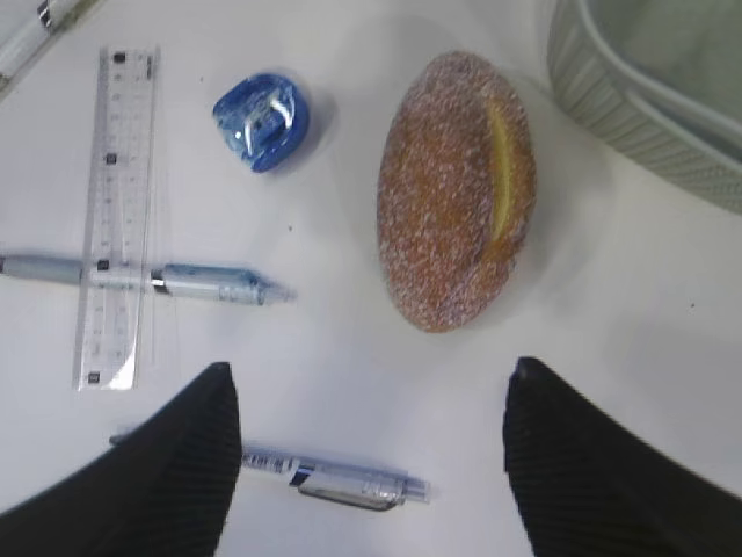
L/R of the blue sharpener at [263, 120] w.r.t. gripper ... left
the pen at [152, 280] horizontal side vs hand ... left
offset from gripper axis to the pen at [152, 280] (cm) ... left 10, down 5
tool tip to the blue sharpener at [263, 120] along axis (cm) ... 16
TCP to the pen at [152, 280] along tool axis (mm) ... 142
